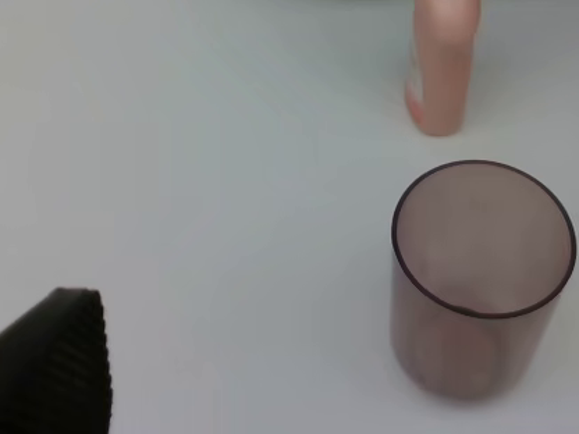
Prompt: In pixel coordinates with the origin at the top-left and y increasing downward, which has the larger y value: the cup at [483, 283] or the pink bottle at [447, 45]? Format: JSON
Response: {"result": "the cup"}

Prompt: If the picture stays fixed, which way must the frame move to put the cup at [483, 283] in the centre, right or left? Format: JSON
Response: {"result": "right"}

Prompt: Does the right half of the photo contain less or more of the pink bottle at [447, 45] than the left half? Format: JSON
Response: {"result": "more"}

